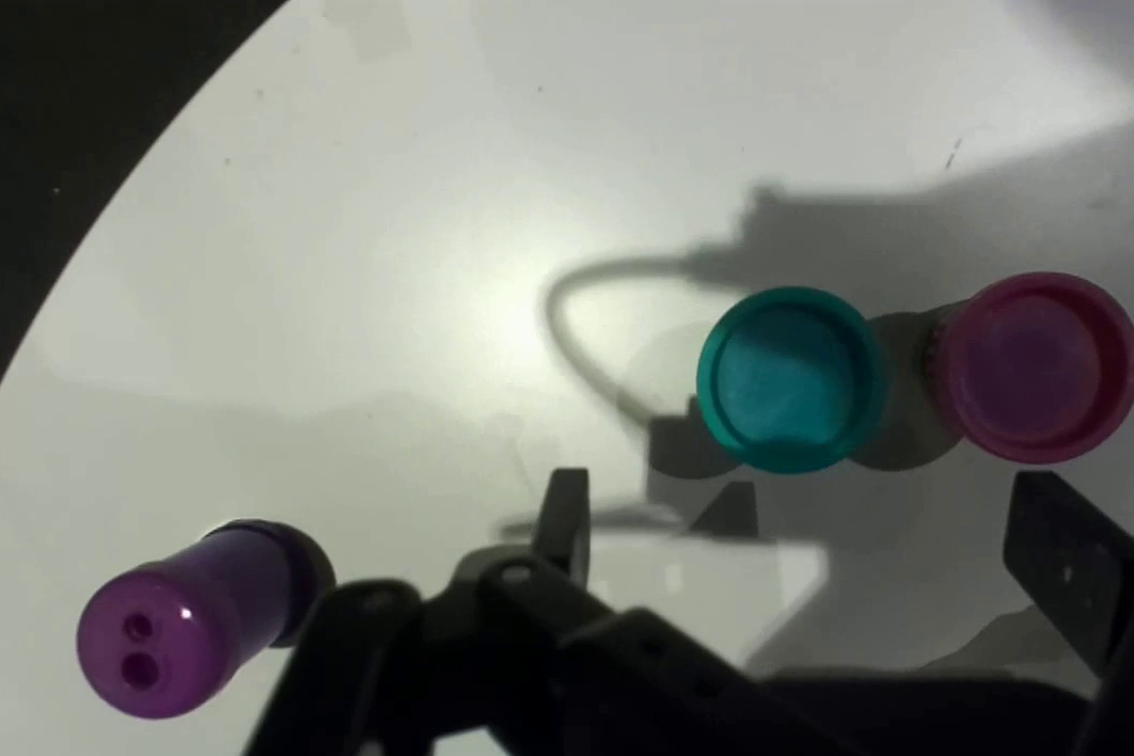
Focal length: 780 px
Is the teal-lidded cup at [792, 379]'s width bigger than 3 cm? Yep.
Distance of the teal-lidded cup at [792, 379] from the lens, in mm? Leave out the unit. 215
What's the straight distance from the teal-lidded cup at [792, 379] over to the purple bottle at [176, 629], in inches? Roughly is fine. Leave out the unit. 8
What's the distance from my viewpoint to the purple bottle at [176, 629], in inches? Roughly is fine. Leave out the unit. 9
